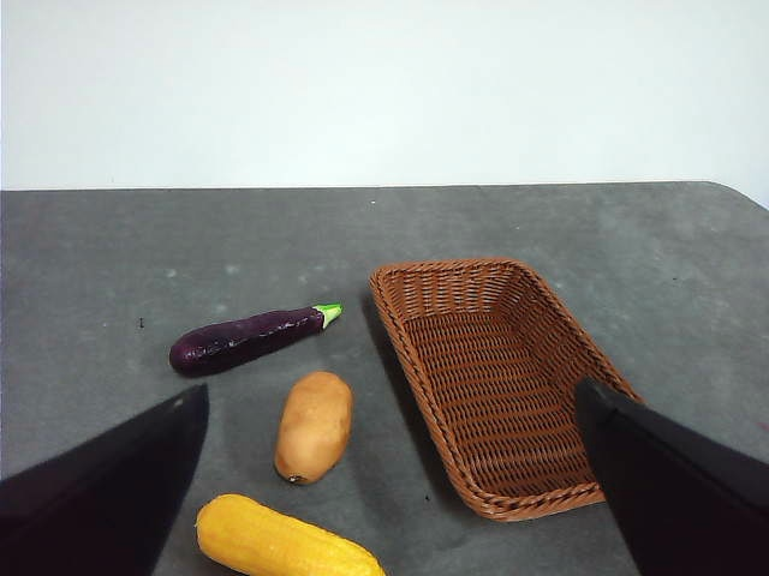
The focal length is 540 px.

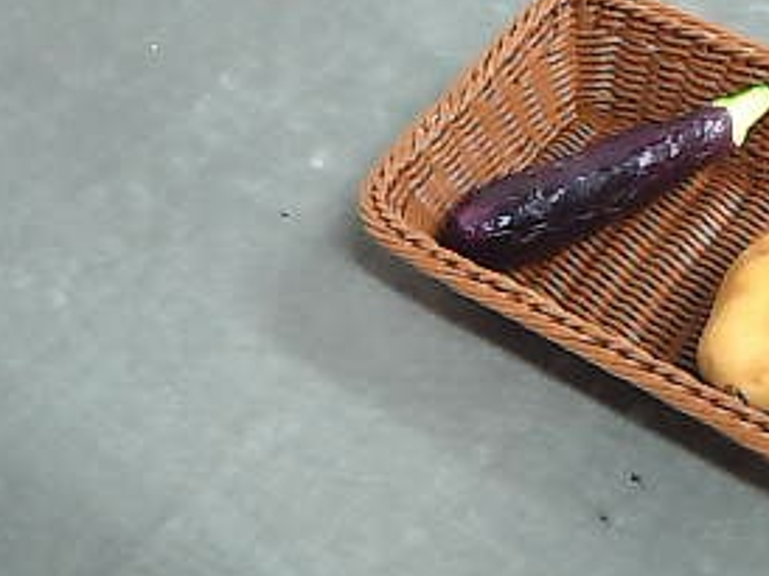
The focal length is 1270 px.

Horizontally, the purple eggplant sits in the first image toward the left.
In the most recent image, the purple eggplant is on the right.
